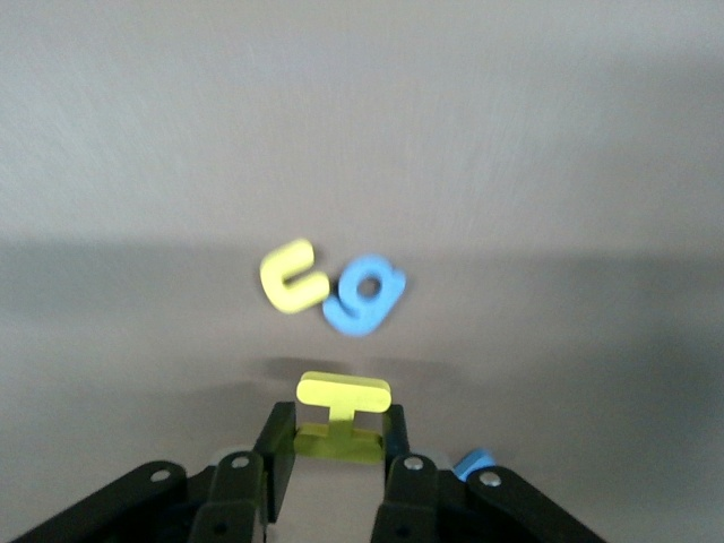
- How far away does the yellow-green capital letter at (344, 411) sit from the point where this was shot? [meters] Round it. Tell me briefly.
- The yellow-green capital letter at (344, 411) sits about 0.15m away.
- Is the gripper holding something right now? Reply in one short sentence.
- Yes, there is a yellow I-shaped piece between its fingers.
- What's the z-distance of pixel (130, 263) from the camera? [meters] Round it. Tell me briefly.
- About 0.18m.
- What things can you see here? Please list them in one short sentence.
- I can see two yellow letter shapes, a blue shape like a g or 9, part of another blue piece, and a black gripper on a plain grey surface.
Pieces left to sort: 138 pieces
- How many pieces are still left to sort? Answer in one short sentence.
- There are 138 pieces left to sort.
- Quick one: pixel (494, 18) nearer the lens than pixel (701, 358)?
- Yep
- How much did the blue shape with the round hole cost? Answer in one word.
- Unknown
